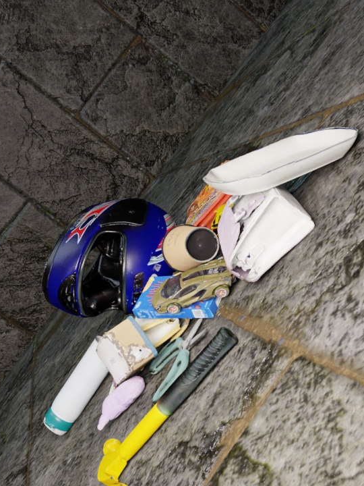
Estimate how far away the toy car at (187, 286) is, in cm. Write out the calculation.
Edges: (152, 302), (232, 275)
Physical span across the view ≈ 14.3 cm
Apparent span = √((232 − 152)² + (302 − 275)²) = 84 px
Focal length ≈ 620 px
Depth = focal length × physical span ÷ apparent span = 620 × 14.3 ÷ 84 = 105.5 cm
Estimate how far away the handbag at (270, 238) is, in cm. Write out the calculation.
Edges: (227, 268), (299, 202)
Physical span across the view ≈ 15.8 cm
Apparent span = √((299 − 227)² + (268 − 202)²) = 98 px
Depth = focal length × physical span ÷ apparent span = 620 × 15.8 ÷ 98 = 100.0 cm
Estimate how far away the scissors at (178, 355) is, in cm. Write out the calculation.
Edges: (206, 332), (152, 396)
Physical span across the view ≈ 13.9 cm
Apparent span = √((206 − 152)² + (396 − 332)²) = 84 px
Depth = focal length × physical span ÷ apparent span = 620 × 13.9 ÷ 84 = 102.6 cm
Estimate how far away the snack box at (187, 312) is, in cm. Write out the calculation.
Edges: (137, 300), (221, 300)
Physical span across the view ≈ 14.7 cm
Apparent span = 221 − 137 = 84 px
Depth = focal length × physical span ÷ apparent span = 620 × 14.7 ÷ 84 = 108.5 cm
